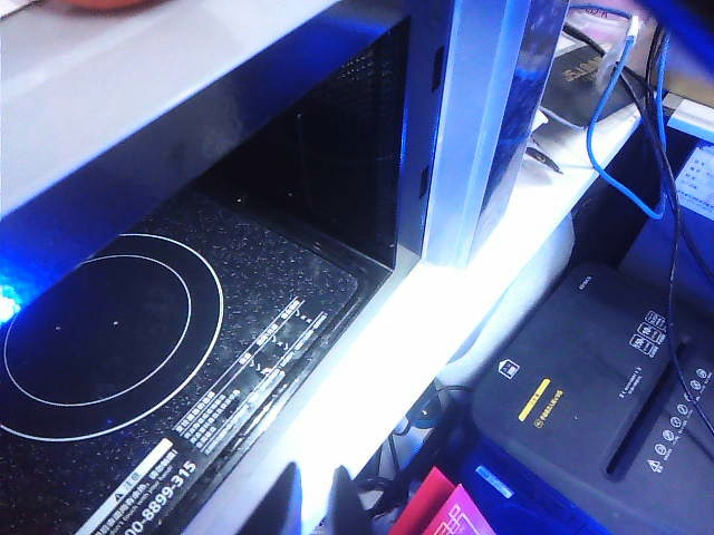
Query: The point at (388, 135) is how far from the point at (158, 338) in centimeters? Return JSON.
Result: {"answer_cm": 20}
Query: Estimate depth: the point at (192, 514). Answer in centimeters. Return JSON.
Result: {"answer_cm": 28}
Query: What's the extra depth of the point at (484, 394) beyond the speckled black cavity floor near (169, 336) in centimeters? Return JSON.
Result: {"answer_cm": 28}
Query: Estimate the camera's range to the point at (388, 135). Answer in centimeters. Return JSON.
Result: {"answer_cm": 28}
Query: How far does the camera sit from the point at (187, 88) in centimeters? Return JSON.
Result: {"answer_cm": 13}
Query: quick q: the point at (63, 205) farther from cam than the point at (515, 192)? Return JSON.
Result: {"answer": false}
Query: How far off is the point at (187, 88) from the speckled black cavity floor near (169, 336) in centimeters? Return JSON.
Result: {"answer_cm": 25}
